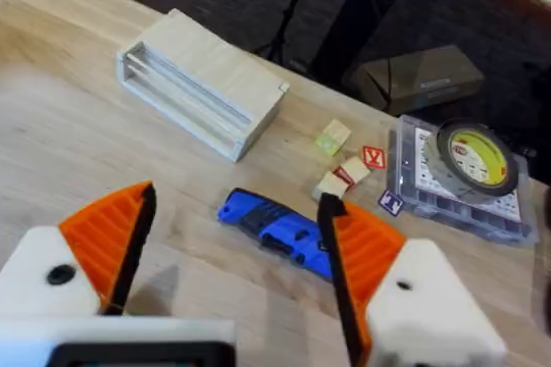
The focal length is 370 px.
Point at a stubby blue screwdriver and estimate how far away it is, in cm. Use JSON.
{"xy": [278, 233], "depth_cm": 39.3}
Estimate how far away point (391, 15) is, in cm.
217.1
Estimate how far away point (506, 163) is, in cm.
47.5
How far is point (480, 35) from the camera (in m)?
2.264
